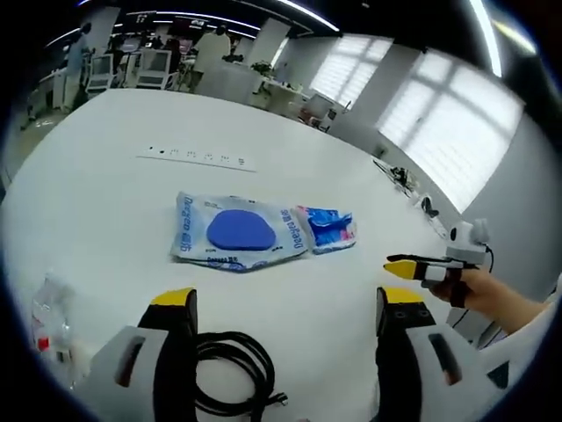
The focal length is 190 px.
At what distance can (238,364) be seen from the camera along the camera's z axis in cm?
14.8

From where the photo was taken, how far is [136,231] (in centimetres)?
19.8

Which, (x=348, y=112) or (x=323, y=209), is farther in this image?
(x=348, y=112)

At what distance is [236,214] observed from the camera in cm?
29.3

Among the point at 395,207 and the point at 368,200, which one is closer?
the point at 368,200

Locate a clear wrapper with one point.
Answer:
(50, 321)

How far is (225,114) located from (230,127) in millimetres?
126

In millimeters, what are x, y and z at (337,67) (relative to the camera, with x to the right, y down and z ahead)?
(1067, -2959, 2945)

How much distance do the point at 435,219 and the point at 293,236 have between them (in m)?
1.438

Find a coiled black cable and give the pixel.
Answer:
(230,374)

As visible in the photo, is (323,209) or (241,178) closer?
(241,178)

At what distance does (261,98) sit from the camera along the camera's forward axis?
424.4 cm

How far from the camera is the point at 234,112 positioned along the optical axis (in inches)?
27.10

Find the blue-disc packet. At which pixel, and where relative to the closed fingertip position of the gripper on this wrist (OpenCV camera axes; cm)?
(235, 230), offset (-7.5, -1.7, 14.8)

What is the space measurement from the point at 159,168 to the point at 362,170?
2.865ft

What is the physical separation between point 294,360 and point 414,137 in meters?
2.537

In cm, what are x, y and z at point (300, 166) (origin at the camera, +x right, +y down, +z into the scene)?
(4.3, -13.0, 56.5)

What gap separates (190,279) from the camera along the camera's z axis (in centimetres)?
20.0

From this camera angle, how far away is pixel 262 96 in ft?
14.051

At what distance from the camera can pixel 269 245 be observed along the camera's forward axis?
0.936 ft
